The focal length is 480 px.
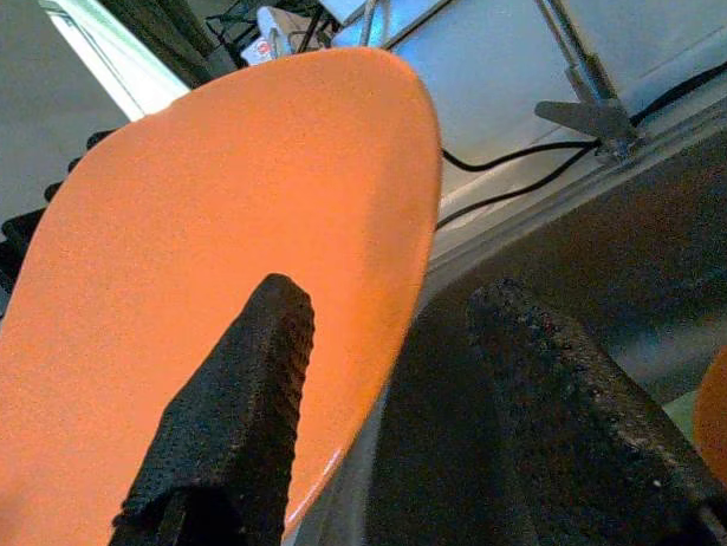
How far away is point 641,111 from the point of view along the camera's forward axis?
0.440m

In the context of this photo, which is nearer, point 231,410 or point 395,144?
point 231,410

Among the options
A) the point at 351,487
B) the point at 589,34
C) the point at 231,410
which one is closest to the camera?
the point at 231,410

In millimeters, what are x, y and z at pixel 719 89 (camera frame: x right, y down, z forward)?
(307, -158, 399)

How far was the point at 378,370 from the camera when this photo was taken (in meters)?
0.116

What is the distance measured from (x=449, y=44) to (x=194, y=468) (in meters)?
0.477

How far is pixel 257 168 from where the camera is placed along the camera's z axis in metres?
0.201

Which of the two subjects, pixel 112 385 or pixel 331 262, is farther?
pixel 112 385

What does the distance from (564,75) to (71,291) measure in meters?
0.444

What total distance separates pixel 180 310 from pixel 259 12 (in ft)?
1.386

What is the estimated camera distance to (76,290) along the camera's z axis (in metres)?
0.233

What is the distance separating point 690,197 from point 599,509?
0.405m

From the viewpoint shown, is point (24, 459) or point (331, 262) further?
point (24, 459)

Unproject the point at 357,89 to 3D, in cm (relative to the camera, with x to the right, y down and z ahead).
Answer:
(-0.2, -6.5, 16.4)

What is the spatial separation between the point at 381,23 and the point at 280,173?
30.8cm

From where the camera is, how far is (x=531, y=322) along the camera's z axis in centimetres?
8.0

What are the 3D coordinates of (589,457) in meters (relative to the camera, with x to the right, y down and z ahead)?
(0.031, 0.025, 0.064)

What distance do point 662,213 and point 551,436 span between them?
39.2 centimetres

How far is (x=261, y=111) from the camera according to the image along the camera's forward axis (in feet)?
0.681

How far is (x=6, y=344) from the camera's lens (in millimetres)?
232

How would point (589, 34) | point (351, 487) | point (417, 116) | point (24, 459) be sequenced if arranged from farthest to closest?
point (589, 34) > point (351, 487) > point (24, 459) > point (417, 116)

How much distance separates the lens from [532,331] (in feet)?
0.258

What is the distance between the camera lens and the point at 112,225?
24.1 cm
